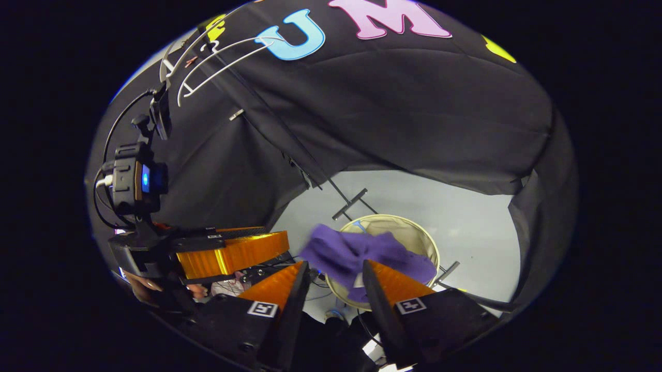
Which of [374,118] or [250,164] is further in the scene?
[250,164]

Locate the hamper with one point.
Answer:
(408, 230)

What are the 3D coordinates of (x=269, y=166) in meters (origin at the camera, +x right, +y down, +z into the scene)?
(-0.428, -0.185, 1.060)

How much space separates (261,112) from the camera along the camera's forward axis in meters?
0.798

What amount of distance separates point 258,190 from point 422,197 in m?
0.984

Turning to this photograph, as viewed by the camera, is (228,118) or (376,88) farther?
(228,118)

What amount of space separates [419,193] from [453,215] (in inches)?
8.46

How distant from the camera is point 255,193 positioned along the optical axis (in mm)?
1018

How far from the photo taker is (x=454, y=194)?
61.5cm

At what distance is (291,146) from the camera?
994 millimetres

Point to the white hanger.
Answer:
[216,73]

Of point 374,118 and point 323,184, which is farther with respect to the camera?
point 323,184

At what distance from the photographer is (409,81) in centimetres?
40.2

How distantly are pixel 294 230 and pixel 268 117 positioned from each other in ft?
2.695

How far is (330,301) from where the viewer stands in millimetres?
602

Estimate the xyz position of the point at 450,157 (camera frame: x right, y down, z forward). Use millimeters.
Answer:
(559, -172, 616)

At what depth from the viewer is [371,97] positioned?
0.537m

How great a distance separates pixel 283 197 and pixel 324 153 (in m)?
0.501

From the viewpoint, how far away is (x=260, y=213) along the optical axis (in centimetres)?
108.5
